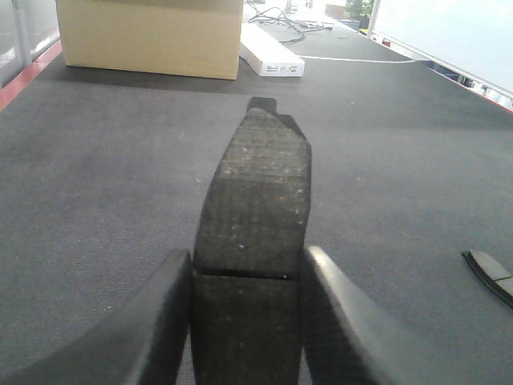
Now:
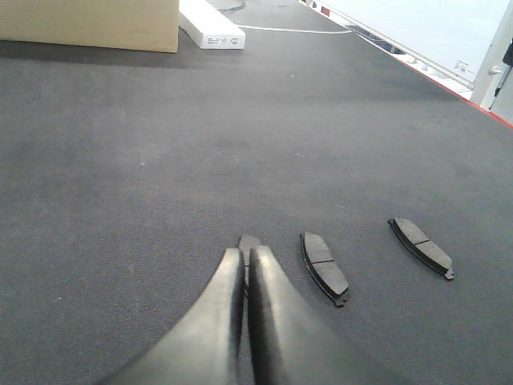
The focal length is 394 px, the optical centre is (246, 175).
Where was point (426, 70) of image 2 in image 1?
[498, 99]
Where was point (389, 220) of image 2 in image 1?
[464, 253]
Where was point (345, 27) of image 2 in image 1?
[408, 57]
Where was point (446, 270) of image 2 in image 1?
out of view
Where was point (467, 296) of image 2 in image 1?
out of view
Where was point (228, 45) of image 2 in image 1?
[287, 73]
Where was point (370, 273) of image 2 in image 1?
[443, 309]
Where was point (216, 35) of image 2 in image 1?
[275, 63]
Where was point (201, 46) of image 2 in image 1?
[260, 73]
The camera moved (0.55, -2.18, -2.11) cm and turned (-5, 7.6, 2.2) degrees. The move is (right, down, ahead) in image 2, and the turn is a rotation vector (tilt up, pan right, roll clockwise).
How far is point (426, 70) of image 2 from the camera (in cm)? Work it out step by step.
Same point in image 1: (498, 99)
Lens distortion: small
Without the rotation = (498, 99) rotated by (5, -7.6, -2.2) degrees = (431, 61)
Shift in y = 61 − 70 = -9 px, too small to triangulate
Depth ≈ 131.5 cm
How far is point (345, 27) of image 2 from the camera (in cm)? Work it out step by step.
Same point in image 1: (408, 57)
Lens distortion: small
Without the rotation = (408, 57) rotated by (5, -7.6, -2.2) degrees = (348, 19)
Shift in y = 19 − 27 = -8 px, too small to triangulate
Depth ≈ 166.2 cm
